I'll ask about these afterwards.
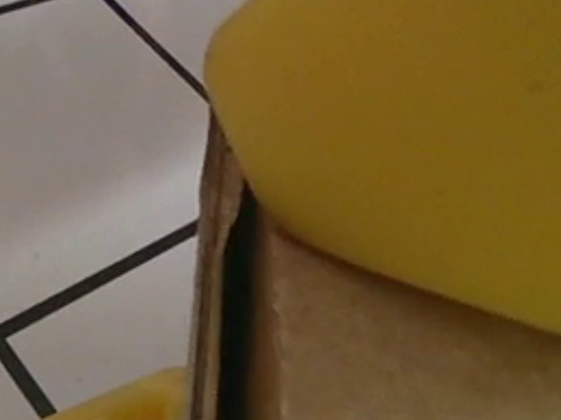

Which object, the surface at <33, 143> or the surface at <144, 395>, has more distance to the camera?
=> The surface at <33, 143>
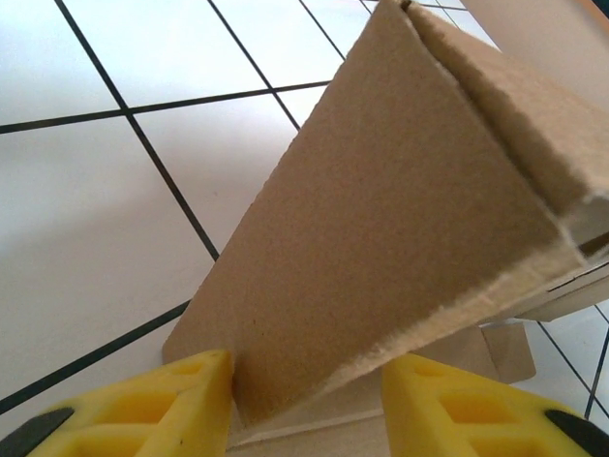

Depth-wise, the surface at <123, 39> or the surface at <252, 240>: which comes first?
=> The surface at <252, 240>
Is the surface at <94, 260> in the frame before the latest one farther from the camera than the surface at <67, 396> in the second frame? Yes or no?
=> Yes
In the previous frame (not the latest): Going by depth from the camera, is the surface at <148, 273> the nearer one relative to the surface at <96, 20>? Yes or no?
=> Yes
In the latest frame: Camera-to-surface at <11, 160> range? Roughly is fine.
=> ~151 millimeters
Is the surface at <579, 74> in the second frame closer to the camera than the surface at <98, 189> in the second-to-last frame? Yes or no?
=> No
